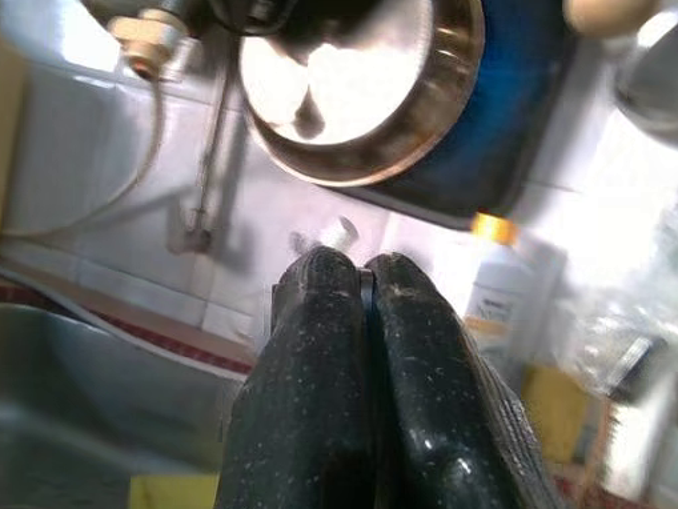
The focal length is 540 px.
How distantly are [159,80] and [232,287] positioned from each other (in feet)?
0.91

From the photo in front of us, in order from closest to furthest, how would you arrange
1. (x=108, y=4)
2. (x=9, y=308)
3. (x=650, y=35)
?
1. (x=650, y=35)
2. (x=108, y=4)
3. (x=9, y=308)

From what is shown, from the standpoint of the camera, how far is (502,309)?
522 mm

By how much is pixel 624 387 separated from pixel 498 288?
143 millimetres

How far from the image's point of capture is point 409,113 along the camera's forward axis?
522 mm

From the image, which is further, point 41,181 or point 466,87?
point 41,181

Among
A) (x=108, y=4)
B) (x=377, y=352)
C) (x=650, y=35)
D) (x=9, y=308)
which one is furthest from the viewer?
(x=9, y=308)

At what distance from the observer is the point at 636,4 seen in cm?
49.0

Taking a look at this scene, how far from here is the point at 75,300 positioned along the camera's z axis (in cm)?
64.4

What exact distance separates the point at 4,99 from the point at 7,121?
2.9cm

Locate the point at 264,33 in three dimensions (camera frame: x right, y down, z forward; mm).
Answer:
(-80, -237, 565)

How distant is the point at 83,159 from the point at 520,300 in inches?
22.18

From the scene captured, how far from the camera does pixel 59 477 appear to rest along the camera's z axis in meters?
0.56

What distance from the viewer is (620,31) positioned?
1.670 feet

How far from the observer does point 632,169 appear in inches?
22.33

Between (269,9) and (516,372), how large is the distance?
46.8 cm

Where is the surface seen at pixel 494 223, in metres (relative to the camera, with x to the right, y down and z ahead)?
(0.150, -0.031, 0.529)

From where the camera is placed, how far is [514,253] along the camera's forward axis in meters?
0.53

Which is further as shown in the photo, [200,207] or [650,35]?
[200,207]

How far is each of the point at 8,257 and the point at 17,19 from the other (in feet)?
1.07

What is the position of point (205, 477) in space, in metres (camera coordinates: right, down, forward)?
(-0.145, 0.242, 0.579)

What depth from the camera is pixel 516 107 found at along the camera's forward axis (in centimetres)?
53.6

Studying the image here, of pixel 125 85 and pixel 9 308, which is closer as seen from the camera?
pixel 9 308
